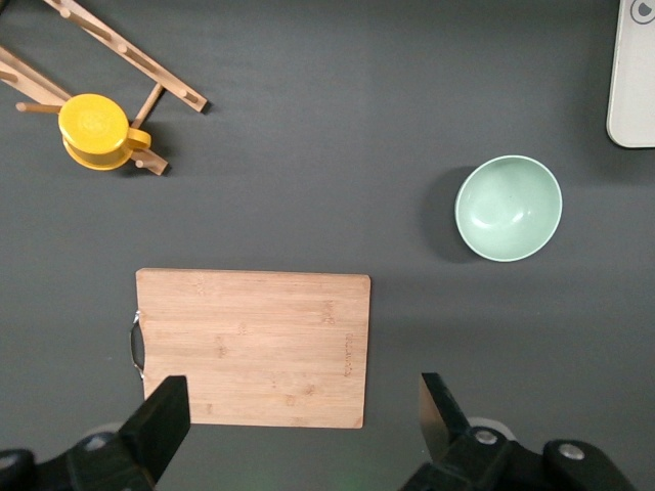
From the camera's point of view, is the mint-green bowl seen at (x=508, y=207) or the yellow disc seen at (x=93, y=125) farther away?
The mint-green bowl
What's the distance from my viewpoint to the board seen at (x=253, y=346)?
57.8 cm
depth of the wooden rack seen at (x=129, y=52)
41.7 cm
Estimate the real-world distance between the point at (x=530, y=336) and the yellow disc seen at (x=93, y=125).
63.9 cm
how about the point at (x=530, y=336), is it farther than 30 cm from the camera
Yes
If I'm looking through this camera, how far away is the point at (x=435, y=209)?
55.4 cm
